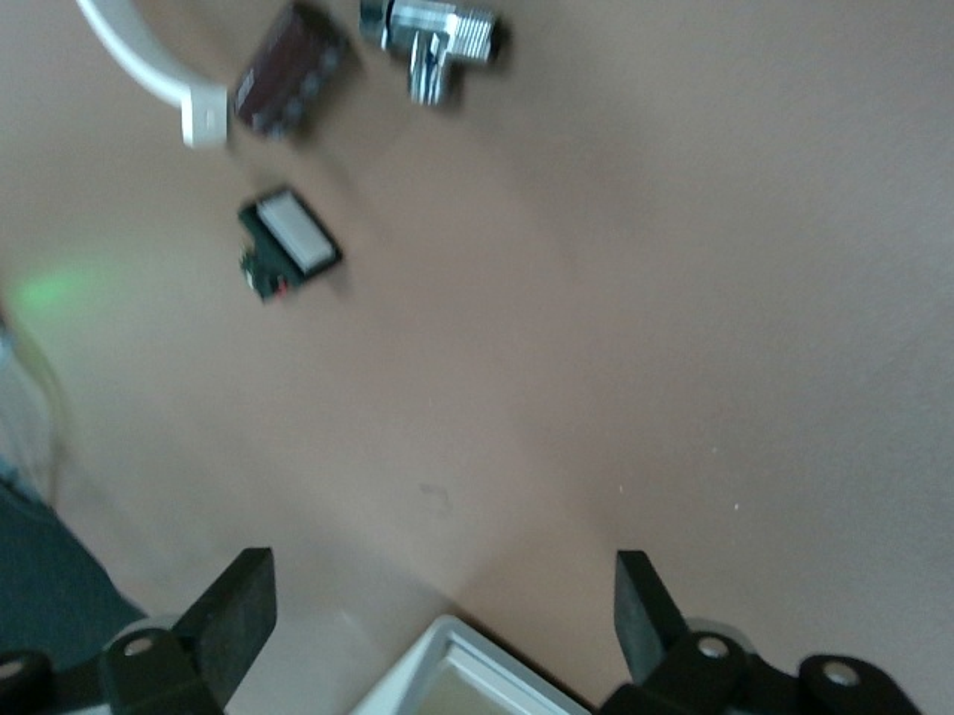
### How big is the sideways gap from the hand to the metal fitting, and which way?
0.6 centimeters left, roughly.

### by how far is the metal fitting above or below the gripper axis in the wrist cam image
Go 18.8 centimeters up.

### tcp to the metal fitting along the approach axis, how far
That'd be 8.2 centimeters.

